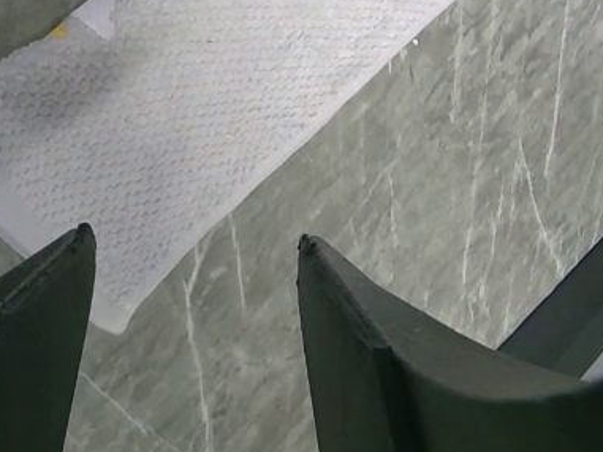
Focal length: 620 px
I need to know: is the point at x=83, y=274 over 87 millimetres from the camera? Yes
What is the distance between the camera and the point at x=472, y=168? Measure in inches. 15.5 inches
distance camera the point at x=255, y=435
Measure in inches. 13.5 inches
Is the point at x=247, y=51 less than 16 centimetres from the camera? No
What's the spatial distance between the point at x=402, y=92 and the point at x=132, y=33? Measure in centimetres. 15.9 centimetres
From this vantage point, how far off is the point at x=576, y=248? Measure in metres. 0.513 metres
